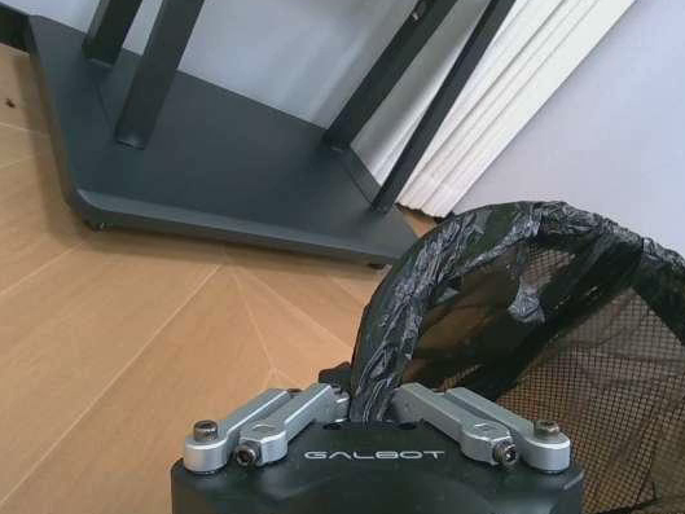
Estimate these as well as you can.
Q: camera to point (67, 351) longer than camera to point (649, 145)?
A: No.
Q: What distance is there between point (67, 351) and point (93, 18)?
A: About 53.2 cm.
Q: Is the distance from the camera to point (93, 18) greater than the distance to point (446, 104)?
A: No.
Q: Point (416, 39) farther than point (144, 128) by?
A: About 35.6 cm.
Q: distance camera point (407, 31)
A: About 101.7 cm.
